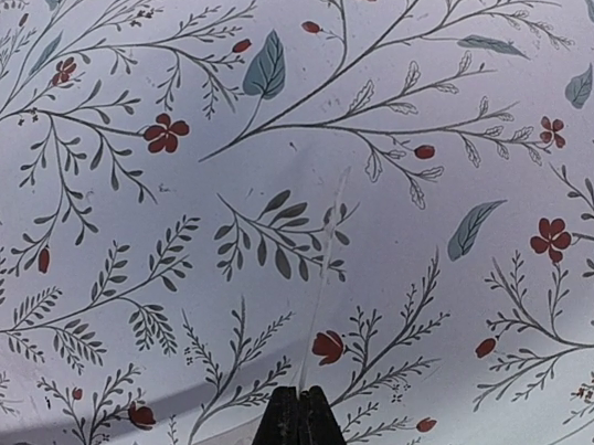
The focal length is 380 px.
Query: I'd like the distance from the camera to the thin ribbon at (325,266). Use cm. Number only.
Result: 13.2
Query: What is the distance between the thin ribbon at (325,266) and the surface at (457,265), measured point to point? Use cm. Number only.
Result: 4.9
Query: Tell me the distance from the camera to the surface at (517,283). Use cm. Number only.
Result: 12.6
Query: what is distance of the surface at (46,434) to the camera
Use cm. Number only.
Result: 13.1
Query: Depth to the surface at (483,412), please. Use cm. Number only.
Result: 12.0
